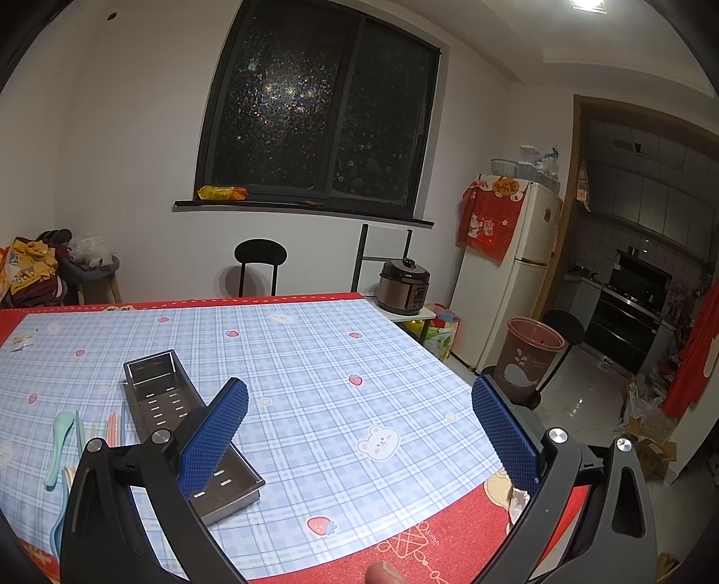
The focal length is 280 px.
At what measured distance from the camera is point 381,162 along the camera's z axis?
1.638m

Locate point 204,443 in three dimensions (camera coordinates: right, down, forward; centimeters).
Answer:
(-4.8, 4.5, 6.8)

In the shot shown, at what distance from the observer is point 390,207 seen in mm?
1794

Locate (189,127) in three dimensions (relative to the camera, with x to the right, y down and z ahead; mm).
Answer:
(-802, -816, 945)

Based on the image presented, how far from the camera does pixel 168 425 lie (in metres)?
0.283

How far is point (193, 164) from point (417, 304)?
1.385 metres

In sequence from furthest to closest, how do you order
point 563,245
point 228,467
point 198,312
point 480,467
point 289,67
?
point 563,245
point 289,67
point 198,312
point 480,467
point 228,467

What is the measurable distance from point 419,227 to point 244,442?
175.0 centimetres

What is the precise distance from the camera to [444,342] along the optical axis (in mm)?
1904

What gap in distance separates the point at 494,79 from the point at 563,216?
1.271m

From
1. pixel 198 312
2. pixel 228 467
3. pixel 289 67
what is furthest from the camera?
pixel 289 67

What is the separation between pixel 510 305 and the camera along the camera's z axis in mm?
1604

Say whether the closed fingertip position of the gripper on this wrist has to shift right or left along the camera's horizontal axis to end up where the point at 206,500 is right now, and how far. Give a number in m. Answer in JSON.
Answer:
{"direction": "left", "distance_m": 0.167}

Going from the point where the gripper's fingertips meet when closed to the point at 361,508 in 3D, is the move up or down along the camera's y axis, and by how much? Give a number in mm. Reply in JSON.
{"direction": "down", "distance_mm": 200}

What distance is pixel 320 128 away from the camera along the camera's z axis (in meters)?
1.358

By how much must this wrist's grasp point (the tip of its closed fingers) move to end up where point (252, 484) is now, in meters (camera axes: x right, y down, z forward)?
(-0.113, 0.160, 0.100)

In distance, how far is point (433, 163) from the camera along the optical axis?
166.0 cm

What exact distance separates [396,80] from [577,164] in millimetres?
1436

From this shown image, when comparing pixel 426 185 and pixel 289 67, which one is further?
pixel 426 185

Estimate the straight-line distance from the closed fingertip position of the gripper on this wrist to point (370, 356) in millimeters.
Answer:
430

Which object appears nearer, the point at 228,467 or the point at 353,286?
the point at 228,467

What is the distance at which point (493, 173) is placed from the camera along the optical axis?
1.661 m

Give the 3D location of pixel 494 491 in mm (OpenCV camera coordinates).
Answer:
(181, 255, 265)

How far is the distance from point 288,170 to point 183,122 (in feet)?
2.154

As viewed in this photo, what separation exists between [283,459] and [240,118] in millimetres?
1503

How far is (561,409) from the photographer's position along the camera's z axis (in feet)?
5.084

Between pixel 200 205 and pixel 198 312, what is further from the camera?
pixel 200 205
